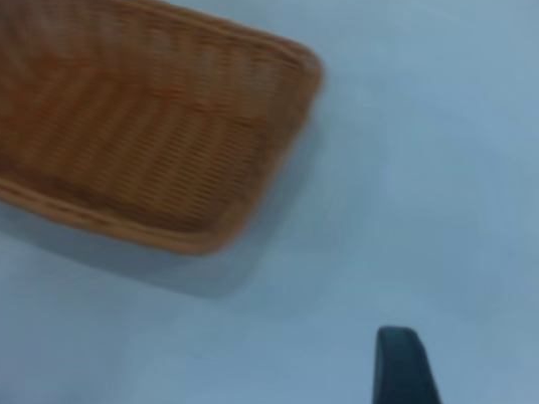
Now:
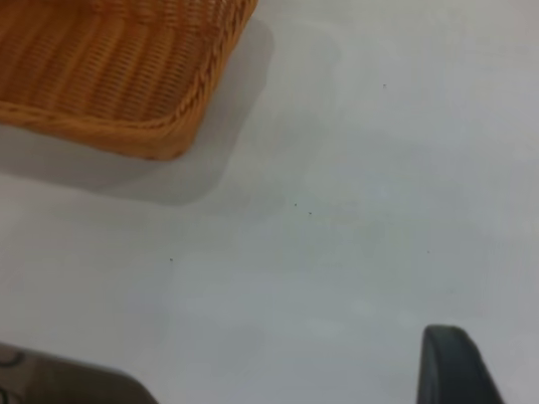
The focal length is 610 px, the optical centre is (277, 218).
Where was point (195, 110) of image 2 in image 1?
[236, 220]
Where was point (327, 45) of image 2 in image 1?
[374, 146]
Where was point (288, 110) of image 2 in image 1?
[329, 211]
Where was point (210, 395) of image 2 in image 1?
out of view
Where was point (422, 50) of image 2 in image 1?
[470, 161]
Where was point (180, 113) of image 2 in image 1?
[221, 225]
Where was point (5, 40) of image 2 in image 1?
[66, 117]
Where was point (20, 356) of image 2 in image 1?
out of view
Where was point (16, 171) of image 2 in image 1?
[63, 249]
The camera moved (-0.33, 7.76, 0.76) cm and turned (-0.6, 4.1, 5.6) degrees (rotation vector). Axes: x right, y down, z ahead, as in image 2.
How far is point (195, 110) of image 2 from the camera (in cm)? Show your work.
In image 1: (236, 220)
Lens distortion: small
Without the rotation = (236, 220) rotated by (0.6, -4.1, -5.6) degrees = (192, 220)
Parallax in y = 220 - 110 = 110 px
Pixels from centre = 220 - 218 = 2 px
Depth = (focal length · move down - pixels from centre · move ahead) / parallax = (610 · 7.76 - 2 · 0.76) / 110 = (4733.6 - 1.52) / 110 = 4732.08 / 110 = 43.0 cm
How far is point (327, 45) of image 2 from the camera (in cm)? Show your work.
In image 1: (374, 146)
Lens distortion: small
Without the rotation = (374, 146) rotated by (0.6, -4.1, -5.6) degrees = (322, 133)
Parallax in y = 133 - 45 = 88 px
Pixels from centre = 133 - 218 = -85 px
Depth = (focal length · move down - pixels from centre · move ahead) / parallax = (610 · 7.76 - (-85) · 0.76) / 88 = (4733.6 - (-64.6)) / 88 = 4798.2 / 88 = 54.5 cm
